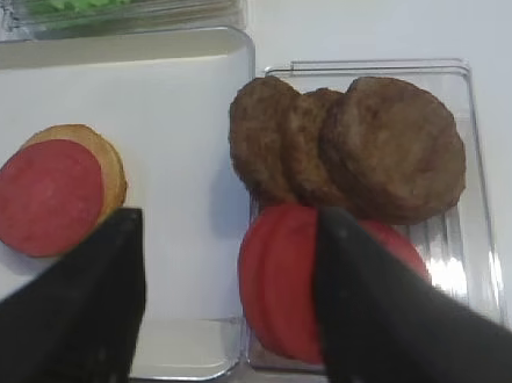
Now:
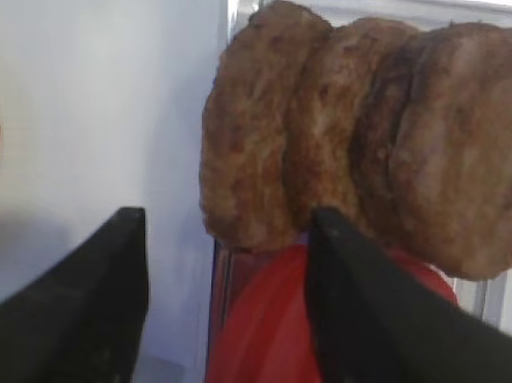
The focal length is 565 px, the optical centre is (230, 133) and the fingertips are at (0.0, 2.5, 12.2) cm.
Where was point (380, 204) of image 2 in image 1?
[337, 168]
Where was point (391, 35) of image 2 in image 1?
[336, 93]
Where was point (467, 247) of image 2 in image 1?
[388, 177]
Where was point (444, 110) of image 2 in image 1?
[356, 104]
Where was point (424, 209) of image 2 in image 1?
[353, 150]
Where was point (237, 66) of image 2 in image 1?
[246, 99]
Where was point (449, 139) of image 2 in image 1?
[363, 119]
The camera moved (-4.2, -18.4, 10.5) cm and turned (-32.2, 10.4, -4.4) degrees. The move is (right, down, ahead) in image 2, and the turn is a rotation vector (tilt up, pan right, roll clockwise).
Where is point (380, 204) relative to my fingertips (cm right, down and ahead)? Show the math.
Same point in image 1: (337, 168)
Lens distortion: small
Without the rotation = (337, 168) rotated by (32.2, -10.4, 4.4) degrees = (248, -168)
Disparity in y = -168 - 204 = -372 px
Pixels from centre = -168 - 133 = -301 px
Depth = (focal length · move down - pixels from centre · move ahead) / disparity = (565 · (-18.4) - (-301) · 10.5) / (-372) = (-10396 - (-3160.5)) / (-372) = -7235.5 / (-372) = 19.5 cm
Right of the camera = (x - centre x) · depth / focal length = (380 - 230) · 19.5 / 565 = 5.2 cm
Down from the camera = (y - centre y) · depth / focal length = (204 - 133) · 19.5 / 565 = 2.5 cm
From the fingertips = (right, down, depth) - fingertips = (5.2, 2.5, 19.5) - (0.0, 2.5, 12.2) = (5.2, 0.0, 7.3) cm
Would the fingertips close on that exact spot? no
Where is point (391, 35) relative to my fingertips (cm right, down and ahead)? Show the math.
Same point in image 1: (336, 93)
Lens distortion: small
Without the rotation = (336, 93) rotated by (32.2, -10.4, 4.4) degrees = (259, -270)
Disparity in y = -270 - 35 = -305 px
Pixels from centre = -270 - 133 = -403 px
Depth = (focal length · move down - pixels from centre · move ahead) / disparity = (565 · (-18.4) - (-403) · 10.5) / (-305) = (-10396 - (-4231.5)) / (-305) = -6164.5 / (-305) = 20.2 cm
Right of the camera = (x - centre x) · depth / focal length = (391 - 230) · 20.2 / 565 = 5.8 cm
Down from the camera = (y - centre y) · depth / focal length = (35 - 133) · 20.2 / 565 = -3.5 cm
From the fingertips = (right, down, depth) - fingertips = (5.8, -3.5, 20.2) - (0.0, 2.5, 12.2) = (5.8, -6.0, 8.0) cm
Would the fingertips close on that exact spot? no
